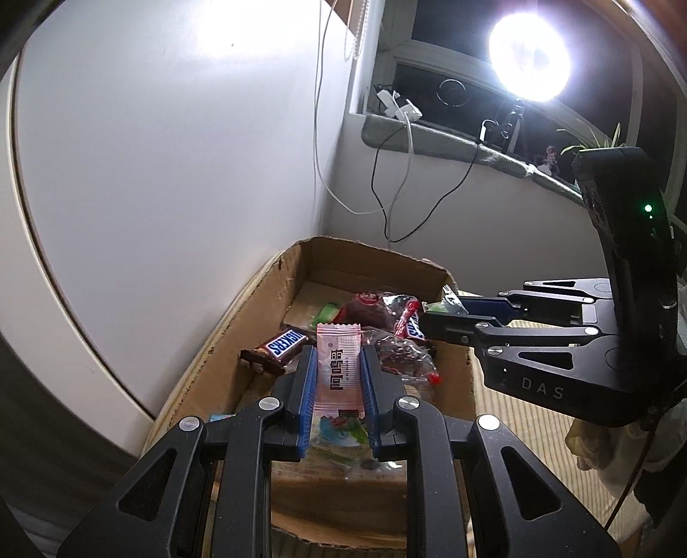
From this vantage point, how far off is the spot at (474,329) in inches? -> 4.9 inches
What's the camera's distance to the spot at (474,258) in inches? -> 25.7 inches
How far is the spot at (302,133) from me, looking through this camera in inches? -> 13.5 inches
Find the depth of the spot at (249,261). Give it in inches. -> 12.0 inches
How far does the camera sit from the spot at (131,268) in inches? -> 5.0 inches
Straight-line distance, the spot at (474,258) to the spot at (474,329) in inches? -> 24.2 inches
